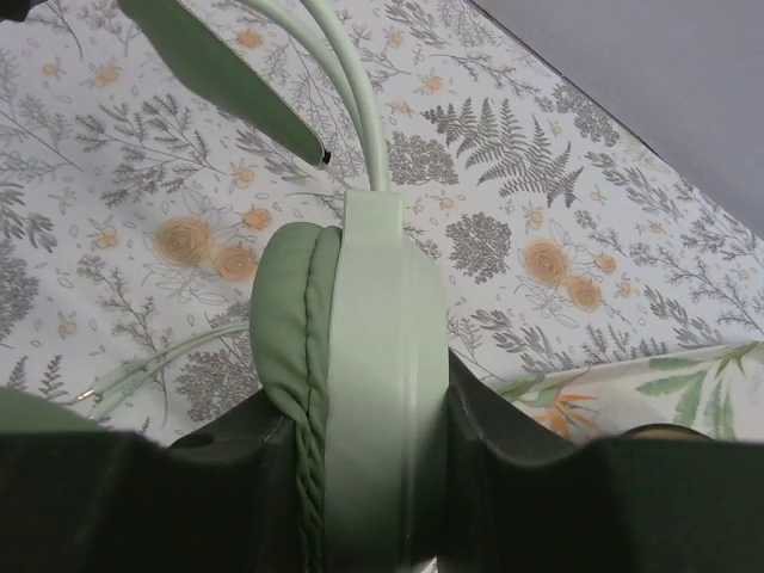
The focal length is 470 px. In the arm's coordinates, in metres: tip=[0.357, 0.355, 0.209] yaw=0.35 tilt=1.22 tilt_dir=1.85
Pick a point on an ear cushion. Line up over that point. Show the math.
Ear cushion: pixel (293, 289)
Spot straight below the gripper: (378, 352)
Error right in the picture: about -0.027 m
Error up in the picture: about 0.004 m
Picture right, in the arm's axes = (cos(yaw), sin(yaw)) = (cos(0.35), sin(0.35)) = (0.939, 0.343)
Picture up, in the arm's axes = (-sin(yaw), cos(yaw)) = (-0.343, 0.939)
Move = error right * picture right + error up * picture up = -0.027 * (0.939, 0.343) + 0.004 * (-0.343, 0.939) = (-0.027, -0.006) m
New position = tip + move = (0.357, 0.355) + (-0.027, -0.006) = (0.330, 0.349) m
Length of the move = sqrt((-0.027)^2 + (-0.006)^2) = 0.028 m
Lined up to begin with (within 0.02 m)? 0.028 >= 0.02, so no
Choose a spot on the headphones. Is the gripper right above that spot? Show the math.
Headphones: pixel (349, 333)
Spot straight below the gripper: (378, 352)
Error right in the picture: about -0.015 m
Error up in the picture: about -0.007 m (measured in the arm's xy plane; from this camera angle, the point appears above the landing spot)
Picture right, in the arm's axes = (cos(yaw), sin(yaw)) = (cos(0.35), sin(0.35)) = (0.939, 0.343)
Picture up, in the arm's axes = (-sin(yaw), cos(yaw)) = (-0.343, 0.939)
Move = error right * picture right + error up * picture up = -0.015 * (0.939, 0.343) + (-0.007) * (-0.343, 0.939) = (-0.012, -0.012) m
New position = tip + move = (0.357, 0.355) + (-0.012, -0.012) = (0.345, 0.343) m
Length of the move = sqrt((-0.012)^2 + (-0.012)^2) = 0.017 m
Lined up (within 0.02 m)? 0.017 < 0.02, so yes
